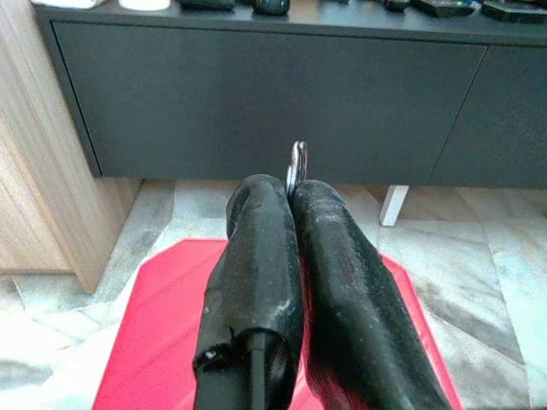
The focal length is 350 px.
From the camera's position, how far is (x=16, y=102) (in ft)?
1.769

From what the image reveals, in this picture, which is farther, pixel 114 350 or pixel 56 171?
pixel 56 171

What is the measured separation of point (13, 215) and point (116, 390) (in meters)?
0.531

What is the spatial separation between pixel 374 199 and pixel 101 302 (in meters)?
0.823

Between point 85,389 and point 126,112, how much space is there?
536 mm

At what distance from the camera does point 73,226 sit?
0.700 meters

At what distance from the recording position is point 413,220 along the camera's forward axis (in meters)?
1.031

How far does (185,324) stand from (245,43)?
0.495 m

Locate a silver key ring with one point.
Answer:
(297, 164)

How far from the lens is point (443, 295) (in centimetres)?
83.8

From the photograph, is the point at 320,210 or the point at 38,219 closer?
the point at 320,210

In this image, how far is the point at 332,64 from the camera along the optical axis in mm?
632

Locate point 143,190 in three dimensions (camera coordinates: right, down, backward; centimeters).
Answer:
(-41.0, -2.6, -109.9)

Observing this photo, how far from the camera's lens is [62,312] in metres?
0.757

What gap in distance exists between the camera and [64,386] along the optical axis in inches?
25.39

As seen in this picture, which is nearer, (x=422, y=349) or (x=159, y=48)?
(x=422, y=349)

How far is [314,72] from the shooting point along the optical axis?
640mm

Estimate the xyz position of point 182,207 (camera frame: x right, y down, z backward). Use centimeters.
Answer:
(-27.0, 2.7, -104.3)
